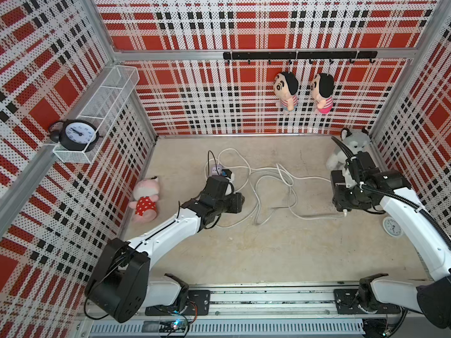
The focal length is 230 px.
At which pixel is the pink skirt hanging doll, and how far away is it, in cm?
(322, 87), 94.2 cm
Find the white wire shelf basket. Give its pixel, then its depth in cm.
(118, 88), 80.4 cm
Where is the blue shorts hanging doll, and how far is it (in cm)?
(285, 85), 92.6 cm
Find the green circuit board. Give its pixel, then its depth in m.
(182, 325), 0.697 m
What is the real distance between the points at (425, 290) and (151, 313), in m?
0.748
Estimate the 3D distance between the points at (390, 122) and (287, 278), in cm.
87.9
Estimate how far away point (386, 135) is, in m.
1.174
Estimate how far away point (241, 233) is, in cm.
90.0
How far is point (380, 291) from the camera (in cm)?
61.3
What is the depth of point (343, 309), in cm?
73.1
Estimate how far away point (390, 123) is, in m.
1.144
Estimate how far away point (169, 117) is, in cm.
119.3
